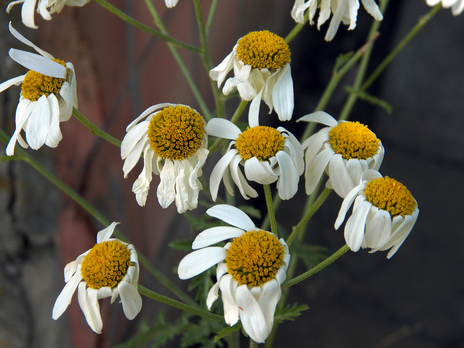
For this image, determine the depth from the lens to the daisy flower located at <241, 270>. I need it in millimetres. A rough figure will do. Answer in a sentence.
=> I'd say 92 millimeters.
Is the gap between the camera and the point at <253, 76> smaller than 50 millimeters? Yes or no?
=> No
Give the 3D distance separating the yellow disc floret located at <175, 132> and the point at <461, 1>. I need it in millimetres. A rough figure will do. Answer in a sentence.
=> My estimate is 58 millimeters.
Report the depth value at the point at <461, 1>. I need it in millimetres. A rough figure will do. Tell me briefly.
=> Estimated at 107 millimeters.
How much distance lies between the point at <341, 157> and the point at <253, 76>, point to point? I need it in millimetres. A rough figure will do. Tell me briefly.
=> roughly 22 millimeters
